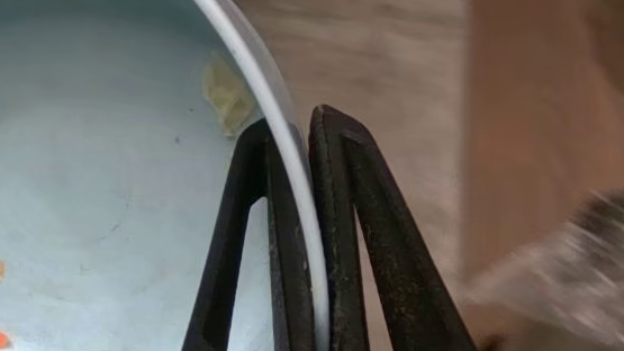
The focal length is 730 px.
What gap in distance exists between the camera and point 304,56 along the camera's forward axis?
49.01 inches

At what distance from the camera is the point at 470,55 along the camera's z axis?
1.304 meters

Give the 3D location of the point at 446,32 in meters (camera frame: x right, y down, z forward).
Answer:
(0.238, -0.259, 1.333)

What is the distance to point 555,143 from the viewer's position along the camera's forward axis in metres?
1.183

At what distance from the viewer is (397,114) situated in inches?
46.44

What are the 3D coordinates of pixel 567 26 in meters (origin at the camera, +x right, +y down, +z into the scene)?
(0.474, -0.281, 1.404)

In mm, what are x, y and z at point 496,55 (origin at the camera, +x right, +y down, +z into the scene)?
(321, -212, 1314)

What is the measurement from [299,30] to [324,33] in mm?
44

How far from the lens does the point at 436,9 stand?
137.5 centimetres

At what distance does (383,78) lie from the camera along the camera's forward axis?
4.025 ft

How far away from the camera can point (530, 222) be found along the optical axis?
3.494ft

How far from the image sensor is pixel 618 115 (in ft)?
4.093

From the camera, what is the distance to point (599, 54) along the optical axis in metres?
1.356
